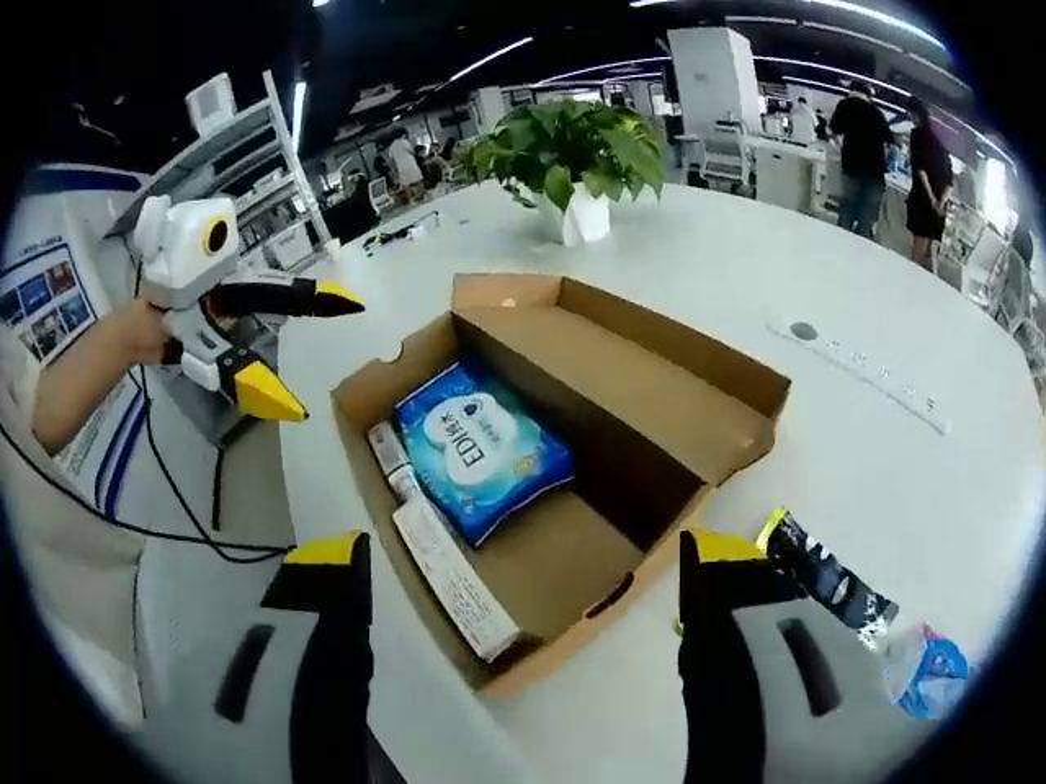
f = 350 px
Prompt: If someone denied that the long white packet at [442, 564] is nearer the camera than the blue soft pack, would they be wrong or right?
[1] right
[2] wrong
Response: [2]

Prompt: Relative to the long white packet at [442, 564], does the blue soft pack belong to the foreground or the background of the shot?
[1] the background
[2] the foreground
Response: [1]

